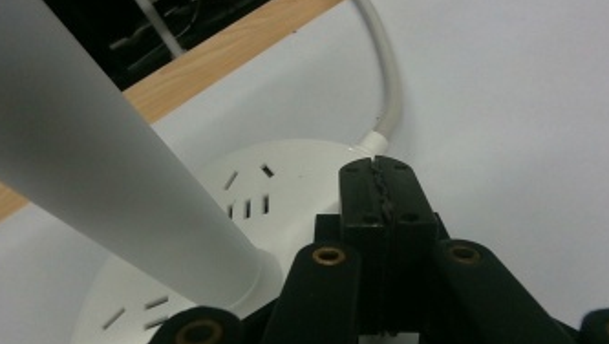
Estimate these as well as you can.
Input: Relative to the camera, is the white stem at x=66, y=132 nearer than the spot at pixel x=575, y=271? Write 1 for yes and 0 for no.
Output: 1
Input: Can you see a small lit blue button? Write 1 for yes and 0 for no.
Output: 0
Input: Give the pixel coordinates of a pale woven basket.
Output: not in frame
